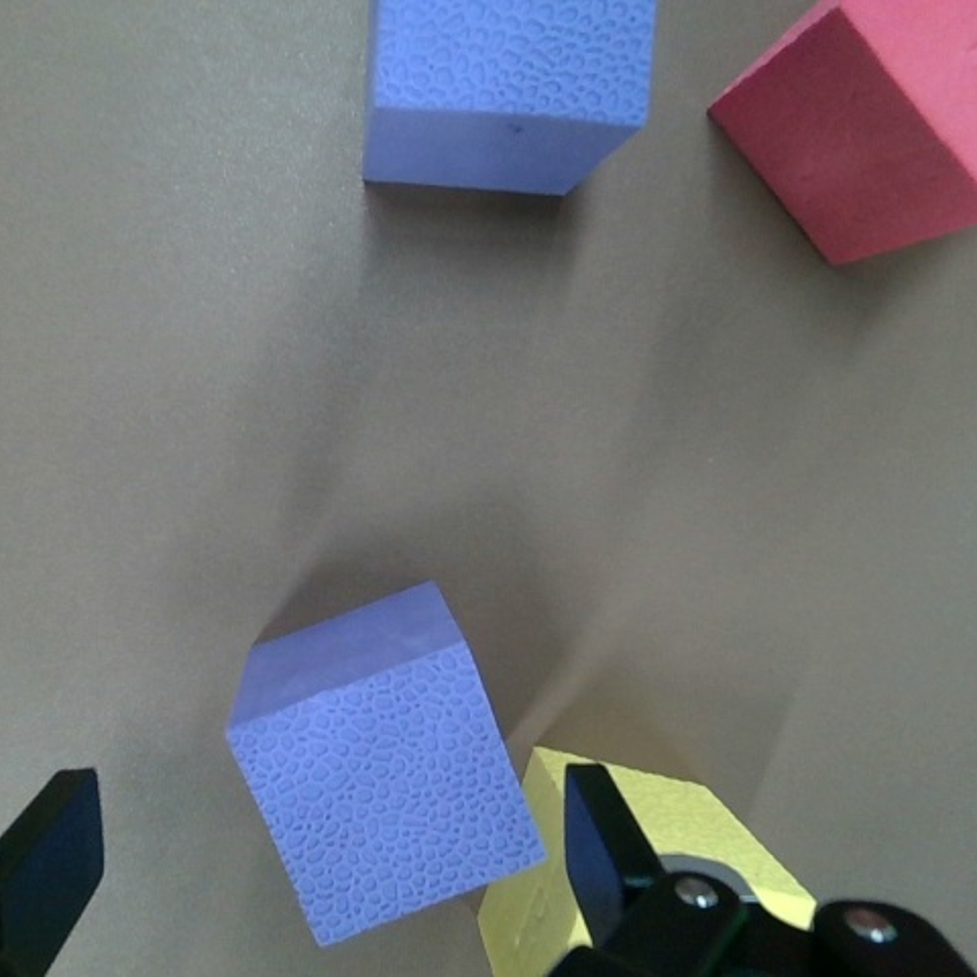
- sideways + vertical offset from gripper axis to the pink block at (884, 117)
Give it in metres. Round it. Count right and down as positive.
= (+0.13, -0.14)
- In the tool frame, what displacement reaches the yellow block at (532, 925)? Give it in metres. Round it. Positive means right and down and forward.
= (+0.05, +0.07, +0.05)
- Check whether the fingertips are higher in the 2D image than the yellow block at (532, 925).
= yes
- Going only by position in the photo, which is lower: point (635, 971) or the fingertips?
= point (635, 971)
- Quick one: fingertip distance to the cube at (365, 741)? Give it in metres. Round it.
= 0.02
